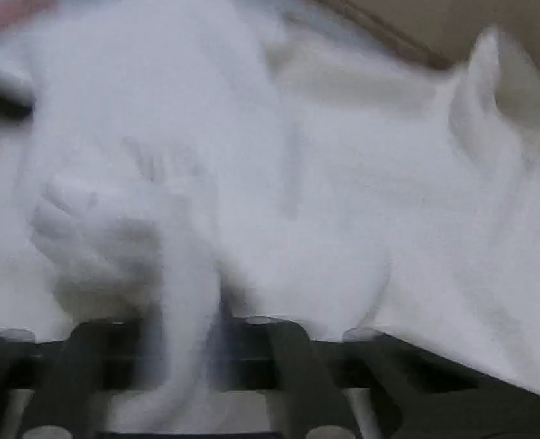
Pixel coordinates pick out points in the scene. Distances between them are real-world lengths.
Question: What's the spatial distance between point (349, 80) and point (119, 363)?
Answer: 0.270m

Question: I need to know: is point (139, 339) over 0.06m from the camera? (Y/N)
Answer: Y

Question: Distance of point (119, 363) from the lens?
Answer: 0.087m

